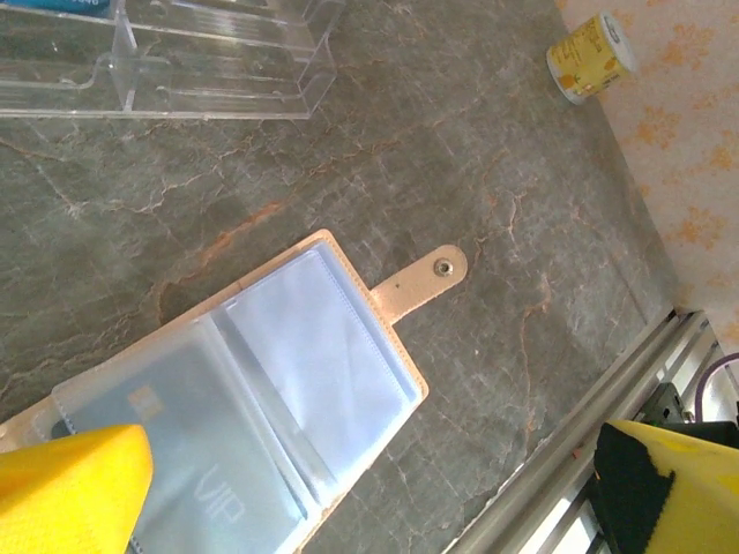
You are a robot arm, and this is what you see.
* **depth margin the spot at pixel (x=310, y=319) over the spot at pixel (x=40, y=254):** 5.2 cm
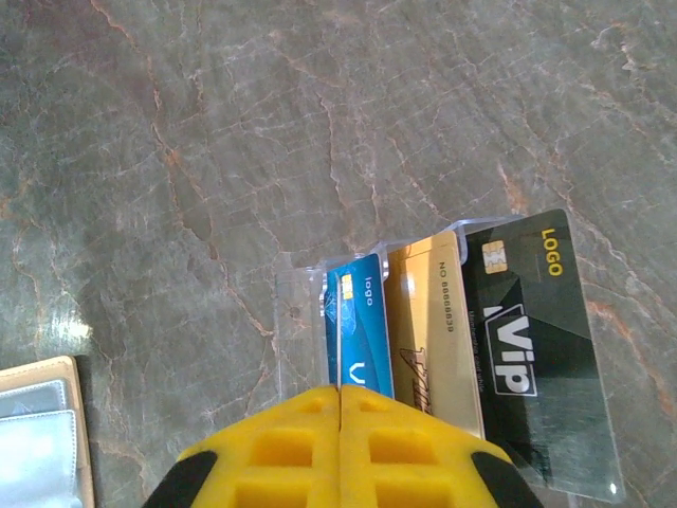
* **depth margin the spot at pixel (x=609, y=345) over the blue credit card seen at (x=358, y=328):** 5.3 cm
